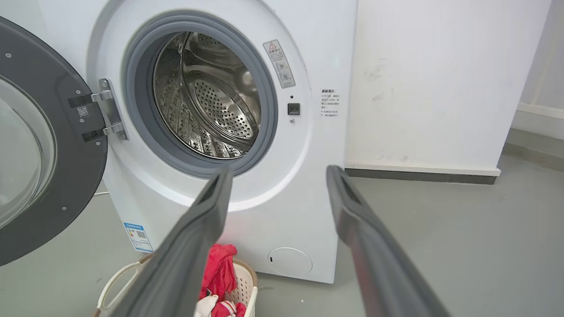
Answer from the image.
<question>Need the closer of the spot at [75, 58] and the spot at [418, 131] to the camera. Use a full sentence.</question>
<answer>The spot at [75, 58] and the spot at [418, 131] differ in depth, and the closer of them is the spot at [75, 58].</answer>
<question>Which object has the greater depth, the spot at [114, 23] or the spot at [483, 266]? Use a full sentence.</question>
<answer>Comparing the spot at [483, 266] and the spot at [114, 23], the more distant object is the spot at [483, 266].</answer>
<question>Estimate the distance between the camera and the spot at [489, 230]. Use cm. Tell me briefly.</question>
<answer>The depth of the spot at [489, 230] is 78.0 centimetres.</answer>
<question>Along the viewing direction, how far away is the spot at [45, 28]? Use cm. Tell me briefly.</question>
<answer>The spot at [45, 28] sits 44.1 centimetres from the camera.</answer>
